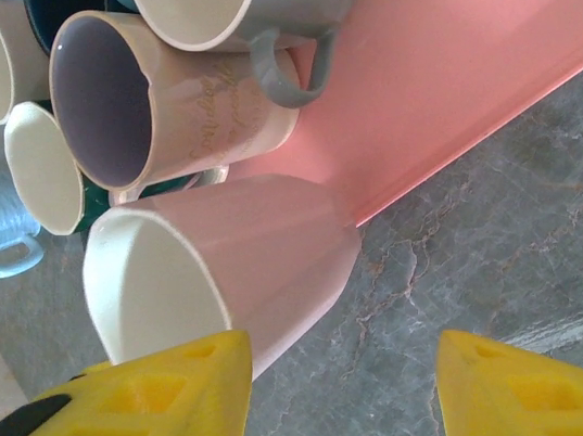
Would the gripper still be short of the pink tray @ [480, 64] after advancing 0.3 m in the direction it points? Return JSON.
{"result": false}
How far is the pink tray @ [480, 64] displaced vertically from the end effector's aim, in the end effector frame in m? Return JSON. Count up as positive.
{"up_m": 0.035}
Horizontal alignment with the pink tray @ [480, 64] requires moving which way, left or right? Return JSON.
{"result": "right"}
